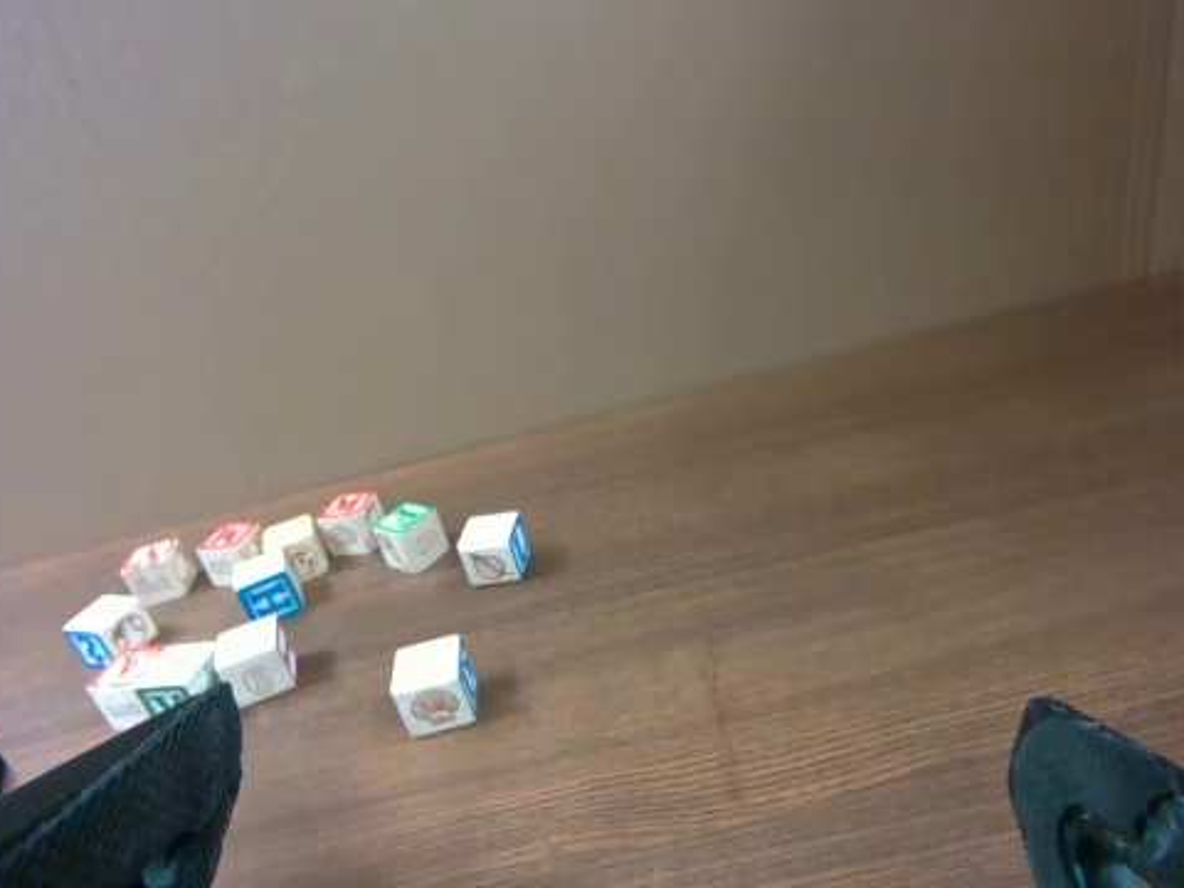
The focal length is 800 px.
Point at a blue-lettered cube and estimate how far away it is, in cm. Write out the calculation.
Position in the image: (494, 541)
Edge pixels: (459, 554), (530, 544)
Size in pixels = sqrt((530 - 459)^2 + (554 - 544)^2) = 72 px
True size ≈ 4.0 cm
Depth = focal length * true size / size in pixels = 800 * 4.0 / 72 = 44.4 cm
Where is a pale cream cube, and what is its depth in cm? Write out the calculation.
Position in the image: (252, 662)
Edge pixels: (241, 627), (268, 696)
Size in pixels = sqrt((268 - 241)^2 + (696 - 627)^2) = 74 px
True size ≈ 3.8 cm
Depth = focal length * true size / size in pixels = 800 * 3.8 / 74 = 41.1 cm
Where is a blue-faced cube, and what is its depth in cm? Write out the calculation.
Position in the image: (270, 593)
Edge pixels: (254, 558), (280, 617)
Size in pixels = sqrt((280 - 254)^2 + (617 - 558)^2) = 64 px
True size ≈ 3.8 cm
Depth = focal length * true size / size in pixels = 800 * 3.8 / 64 = 47.5 cm
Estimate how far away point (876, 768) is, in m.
0.295
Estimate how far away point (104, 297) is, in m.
0.547
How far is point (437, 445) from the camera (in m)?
0.630
